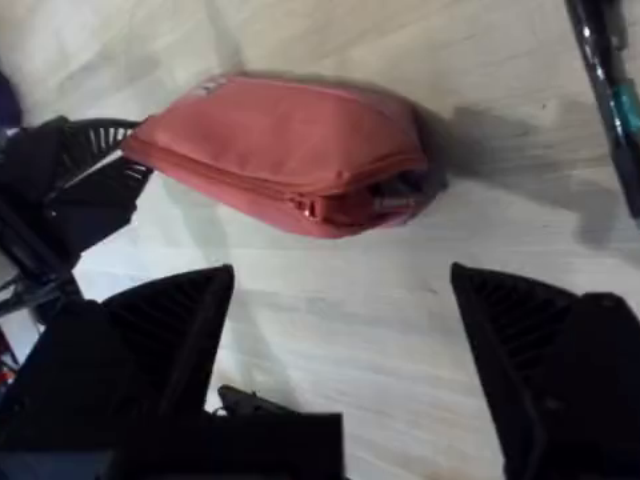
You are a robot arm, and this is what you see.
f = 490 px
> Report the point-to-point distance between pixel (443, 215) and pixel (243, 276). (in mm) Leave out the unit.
260
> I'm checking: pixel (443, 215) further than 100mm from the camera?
Yes.
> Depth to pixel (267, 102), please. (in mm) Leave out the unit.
304
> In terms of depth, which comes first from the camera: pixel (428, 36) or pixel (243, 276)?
pixel (428, 36)
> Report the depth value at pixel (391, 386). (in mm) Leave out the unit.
403
